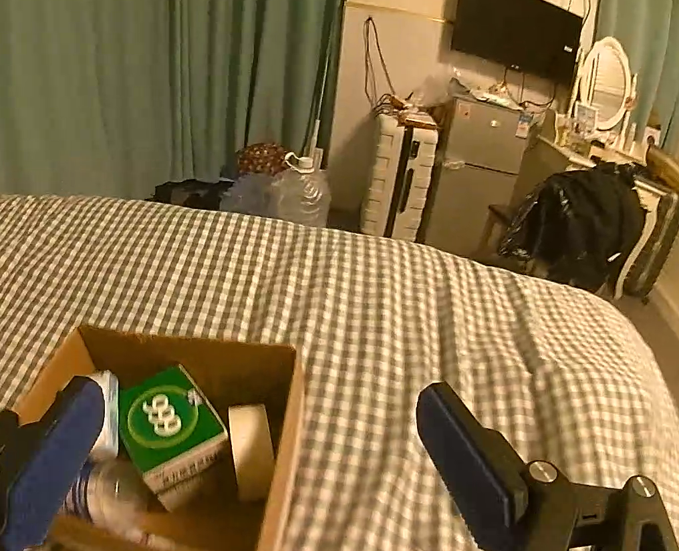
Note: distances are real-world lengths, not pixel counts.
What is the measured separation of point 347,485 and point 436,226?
174.6 cm

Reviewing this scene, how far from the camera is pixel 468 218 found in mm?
1946

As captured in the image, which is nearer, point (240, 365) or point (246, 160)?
point (240, 365)

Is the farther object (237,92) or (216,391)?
(237,92)

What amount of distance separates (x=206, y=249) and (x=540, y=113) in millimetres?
2067

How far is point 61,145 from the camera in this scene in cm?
115.6

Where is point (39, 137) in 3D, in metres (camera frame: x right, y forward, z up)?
(-0.953, 1.020, 0.456)

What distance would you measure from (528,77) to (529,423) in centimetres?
209.2

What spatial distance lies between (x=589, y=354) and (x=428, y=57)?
1.88 m

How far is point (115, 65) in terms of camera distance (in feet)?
4.57

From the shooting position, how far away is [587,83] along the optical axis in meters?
1.81

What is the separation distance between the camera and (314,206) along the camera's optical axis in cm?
168.7

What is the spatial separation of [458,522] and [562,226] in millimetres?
1106

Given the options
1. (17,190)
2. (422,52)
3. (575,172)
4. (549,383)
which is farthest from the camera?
(422,52)

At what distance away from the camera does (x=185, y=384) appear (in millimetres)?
324

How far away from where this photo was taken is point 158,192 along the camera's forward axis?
212.4 cm

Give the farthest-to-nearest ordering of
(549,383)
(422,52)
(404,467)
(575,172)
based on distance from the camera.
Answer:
1. (422,52)
2. (575,172)
3. (549,383)
4. (404,467)

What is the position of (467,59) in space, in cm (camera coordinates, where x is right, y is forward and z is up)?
(71.6, 187.7, 110.6)

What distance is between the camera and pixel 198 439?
0.932 ft

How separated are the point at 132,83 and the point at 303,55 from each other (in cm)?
91.6

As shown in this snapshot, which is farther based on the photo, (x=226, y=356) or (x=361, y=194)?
(x=361, y=194)

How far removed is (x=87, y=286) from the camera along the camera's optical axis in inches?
19.65

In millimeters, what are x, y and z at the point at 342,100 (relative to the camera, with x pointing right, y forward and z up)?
(42, 2064, 927)
